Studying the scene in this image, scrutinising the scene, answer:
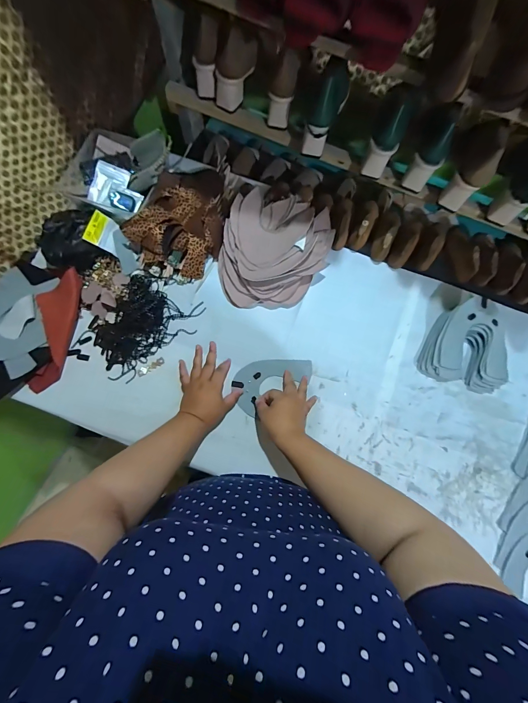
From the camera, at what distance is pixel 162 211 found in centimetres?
64.1

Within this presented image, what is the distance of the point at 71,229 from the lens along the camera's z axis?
61.9 cm

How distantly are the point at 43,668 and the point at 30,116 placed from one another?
2.970 feet

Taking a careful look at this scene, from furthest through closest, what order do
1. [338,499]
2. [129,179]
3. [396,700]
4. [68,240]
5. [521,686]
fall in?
[129,179], [68,240], [338,499], [521,686], [396,700]

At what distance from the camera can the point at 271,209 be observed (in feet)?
2.231

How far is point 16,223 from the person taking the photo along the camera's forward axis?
0.694m

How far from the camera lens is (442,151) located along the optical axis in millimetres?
584

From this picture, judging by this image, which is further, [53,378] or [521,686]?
[53,378]

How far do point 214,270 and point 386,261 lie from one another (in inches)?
16.13

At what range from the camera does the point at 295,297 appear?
68.6 centimetres

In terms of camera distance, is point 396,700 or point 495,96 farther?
point 495,96

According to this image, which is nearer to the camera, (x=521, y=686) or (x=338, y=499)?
(x=521, y=686)

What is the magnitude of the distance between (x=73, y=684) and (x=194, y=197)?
28.38 inches

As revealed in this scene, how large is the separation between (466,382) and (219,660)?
2.240 ft

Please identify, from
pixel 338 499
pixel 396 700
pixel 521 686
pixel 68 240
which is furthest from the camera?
pixel 68 240

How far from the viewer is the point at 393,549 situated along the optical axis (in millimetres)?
360

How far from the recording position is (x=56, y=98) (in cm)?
65.8

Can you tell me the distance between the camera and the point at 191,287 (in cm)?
68.9

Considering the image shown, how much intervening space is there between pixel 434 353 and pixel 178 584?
0.640 meters

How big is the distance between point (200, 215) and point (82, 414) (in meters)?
0.485

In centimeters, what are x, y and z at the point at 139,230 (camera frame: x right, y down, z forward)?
(-26.8, -26.0, 63.3)

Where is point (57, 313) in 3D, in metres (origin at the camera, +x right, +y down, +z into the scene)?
(-0.437, -0.081, 0.617)

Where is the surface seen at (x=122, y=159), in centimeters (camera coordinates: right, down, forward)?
(-33.3, -45.3, 69.4)
